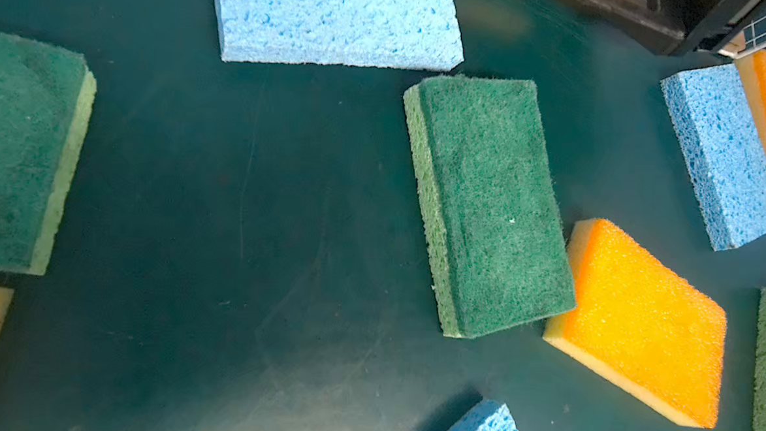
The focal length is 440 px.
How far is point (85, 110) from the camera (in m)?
0.154
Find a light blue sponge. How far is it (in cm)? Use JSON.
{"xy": [734, 183], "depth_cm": 30.2}
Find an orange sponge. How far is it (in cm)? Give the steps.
Position in the image: (642, 328)
Edge pixels: (610, 380), (677, 275)
Apparent size = √((677 - 610)² + (380 - 275)²) = 125 px
Physical size ≈ 7.1 cm
Depth = focal length · physical size / apparent size = 440 · 7.1 / 125 = 25.0 cm
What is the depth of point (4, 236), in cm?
13.3
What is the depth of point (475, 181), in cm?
20.4
